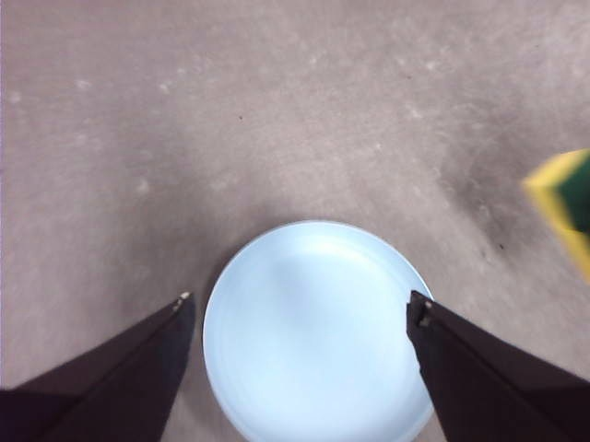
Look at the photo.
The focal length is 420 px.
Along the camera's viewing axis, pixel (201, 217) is 40.2 centimetres out.
